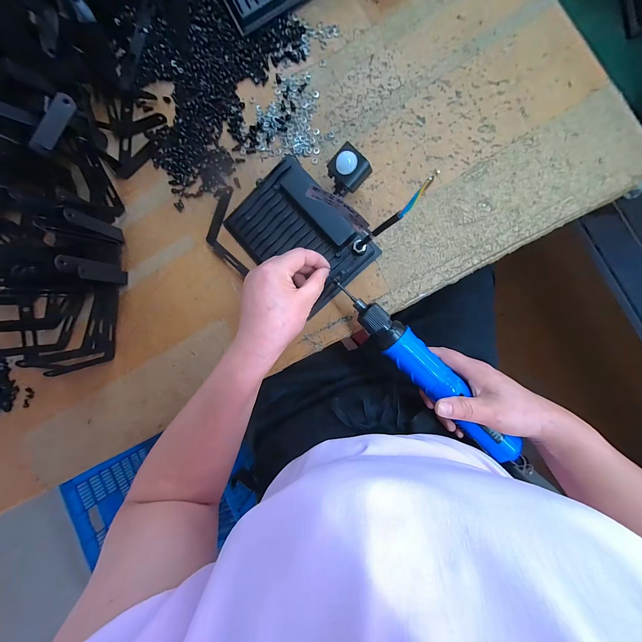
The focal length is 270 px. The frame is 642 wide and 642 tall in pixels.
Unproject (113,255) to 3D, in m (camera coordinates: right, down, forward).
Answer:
(-0.316, -0.099, 0.414)

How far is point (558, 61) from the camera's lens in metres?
0.310

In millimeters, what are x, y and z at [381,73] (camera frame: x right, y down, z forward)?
(78, -316, 347)

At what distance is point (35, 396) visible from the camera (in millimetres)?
443

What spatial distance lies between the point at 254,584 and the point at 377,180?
401mm

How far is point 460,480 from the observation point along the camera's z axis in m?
0.212

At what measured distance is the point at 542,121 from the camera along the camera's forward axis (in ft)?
1.031

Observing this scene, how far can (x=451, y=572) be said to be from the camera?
0.164m

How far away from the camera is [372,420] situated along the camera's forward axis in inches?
13.13

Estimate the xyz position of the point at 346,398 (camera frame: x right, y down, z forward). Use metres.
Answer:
(0.034, 0.102, 0.359)

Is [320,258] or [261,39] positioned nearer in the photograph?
[320,258]

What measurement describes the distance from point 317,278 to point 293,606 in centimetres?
24.9

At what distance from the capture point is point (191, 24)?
1.253ft

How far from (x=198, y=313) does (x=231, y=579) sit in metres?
0.308

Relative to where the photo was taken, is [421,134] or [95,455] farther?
[95,455]

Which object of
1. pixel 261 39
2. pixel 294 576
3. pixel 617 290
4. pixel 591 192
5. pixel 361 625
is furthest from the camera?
pixel 617 290

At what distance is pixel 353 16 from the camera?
353mm

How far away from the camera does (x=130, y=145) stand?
0.415 meters

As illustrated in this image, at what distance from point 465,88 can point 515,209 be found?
16.0 cm

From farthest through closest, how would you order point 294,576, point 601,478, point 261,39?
point 261,39, point 601,478, point 294,576

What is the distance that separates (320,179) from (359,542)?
38.0cm

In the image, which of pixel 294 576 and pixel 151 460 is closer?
pixel 294 576

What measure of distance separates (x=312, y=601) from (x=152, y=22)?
679 millimetres
